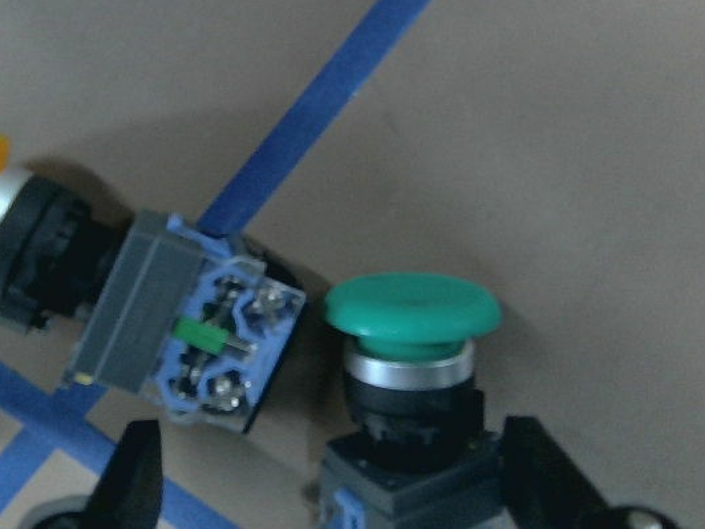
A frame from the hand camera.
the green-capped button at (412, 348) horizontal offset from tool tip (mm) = 13 to the right
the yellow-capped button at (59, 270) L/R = left
